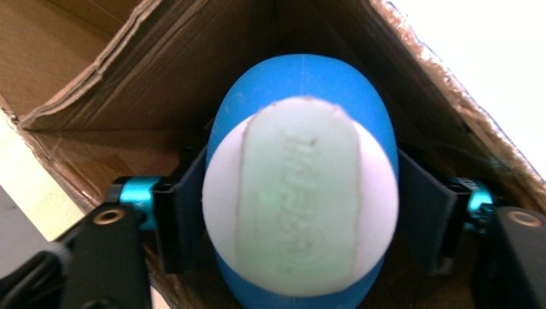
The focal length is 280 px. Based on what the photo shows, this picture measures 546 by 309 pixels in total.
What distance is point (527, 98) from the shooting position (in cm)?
21.6

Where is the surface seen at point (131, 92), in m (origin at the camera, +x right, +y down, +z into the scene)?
(-0.050, -0.022, 0.098)

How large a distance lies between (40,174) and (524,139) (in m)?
0.442

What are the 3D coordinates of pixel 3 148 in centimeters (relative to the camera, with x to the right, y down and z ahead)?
(-27.8, -0.6, 28.6)

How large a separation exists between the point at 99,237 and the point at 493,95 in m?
0.272

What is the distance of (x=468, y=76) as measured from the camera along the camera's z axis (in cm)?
22.0

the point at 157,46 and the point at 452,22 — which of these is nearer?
the point at 157,46

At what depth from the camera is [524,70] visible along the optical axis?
0.216 metres

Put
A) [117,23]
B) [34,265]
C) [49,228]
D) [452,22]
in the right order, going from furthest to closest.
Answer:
1. [49,228]
2. [452,22]
3. [117,23]
4. [34,265]

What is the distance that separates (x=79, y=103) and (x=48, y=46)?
0.061 metres

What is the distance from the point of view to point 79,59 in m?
0.134

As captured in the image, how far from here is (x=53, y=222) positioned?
28.5 centimetres

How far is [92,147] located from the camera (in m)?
0.096

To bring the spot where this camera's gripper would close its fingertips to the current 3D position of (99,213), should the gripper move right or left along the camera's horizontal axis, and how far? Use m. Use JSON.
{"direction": "left", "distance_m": 0.051}

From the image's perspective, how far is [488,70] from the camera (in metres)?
0.218

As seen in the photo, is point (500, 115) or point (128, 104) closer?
point (128, 104)

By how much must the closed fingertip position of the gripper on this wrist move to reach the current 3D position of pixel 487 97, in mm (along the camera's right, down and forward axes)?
(160, -53, 106)

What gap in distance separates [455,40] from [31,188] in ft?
1.370

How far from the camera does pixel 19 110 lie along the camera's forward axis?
0.081 meters

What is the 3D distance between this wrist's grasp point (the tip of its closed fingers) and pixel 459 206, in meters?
0.057

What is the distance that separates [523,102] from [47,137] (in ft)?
0.975

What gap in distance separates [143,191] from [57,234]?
0.289m

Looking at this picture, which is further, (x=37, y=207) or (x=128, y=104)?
(x=37, y=207)

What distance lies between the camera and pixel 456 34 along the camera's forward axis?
219mm

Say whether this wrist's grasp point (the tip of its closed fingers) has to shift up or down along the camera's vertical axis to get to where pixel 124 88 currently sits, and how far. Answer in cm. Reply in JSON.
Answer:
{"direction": "up", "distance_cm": 2.9}

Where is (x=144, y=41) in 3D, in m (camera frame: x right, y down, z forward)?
(-0.037, -0.033, 0.081)

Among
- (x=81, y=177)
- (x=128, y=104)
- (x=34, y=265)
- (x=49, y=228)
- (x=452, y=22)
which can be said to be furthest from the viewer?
(x=49, y=228)
